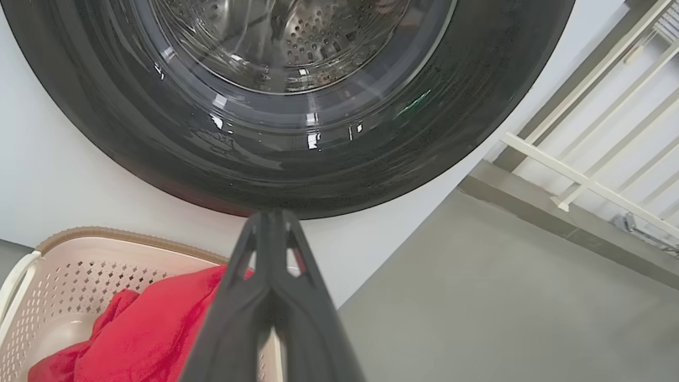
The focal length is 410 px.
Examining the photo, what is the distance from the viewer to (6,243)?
18.14 inches

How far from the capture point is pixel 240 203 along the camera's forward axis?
0.411m

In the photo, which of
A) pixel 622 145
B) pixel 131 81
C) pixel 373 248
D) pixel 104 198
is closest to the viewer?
pixel 131 81

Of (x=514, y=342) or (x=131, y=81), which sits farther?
(x=514, y=342)

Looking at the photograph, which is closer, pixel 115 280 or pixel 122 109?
pixel 122 109

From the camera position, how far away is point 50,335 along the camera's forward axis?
417mm

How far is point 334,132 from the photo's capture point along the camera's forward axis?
417 mm

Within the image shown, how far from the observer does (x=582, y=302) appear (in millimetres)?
1224

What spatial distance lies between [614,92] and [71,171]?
4.263 ft

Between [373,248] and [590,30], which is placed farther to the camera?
[373,248]

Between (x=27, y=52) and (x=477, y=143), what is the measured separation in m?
0.412

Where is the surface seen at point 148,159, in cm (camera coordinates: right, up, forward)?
(-18.0, 2.8, 36.5)

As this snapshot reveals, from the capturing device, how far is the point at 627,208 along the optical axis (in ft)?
4.603

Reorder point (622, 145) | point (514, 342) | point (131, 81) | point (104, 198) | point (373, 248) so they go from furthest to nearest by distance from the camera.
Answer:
point (622, 145), point (514, 342), point (373, 248), point (104, 198), point (131, 81)

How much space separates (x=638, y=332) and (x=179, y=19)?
4.739ft

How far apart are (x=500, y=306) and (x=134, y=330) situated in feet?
2.800

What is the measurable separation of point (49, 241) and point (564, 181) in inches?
54.04

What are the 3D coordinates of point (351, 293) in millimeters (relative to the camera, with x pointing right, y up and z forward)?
(15, -146, 613)

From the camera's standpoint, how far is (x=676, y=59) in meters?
1.122

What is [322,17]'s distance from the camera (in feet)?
1.216

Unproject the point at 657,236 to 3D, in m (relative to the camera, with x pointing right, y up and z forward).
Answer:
(1.053, -0.146, 1.494)

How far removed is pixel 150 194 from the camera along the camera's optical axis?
43.4 centimetres

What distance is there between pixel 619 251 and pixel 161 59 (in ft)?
5.019
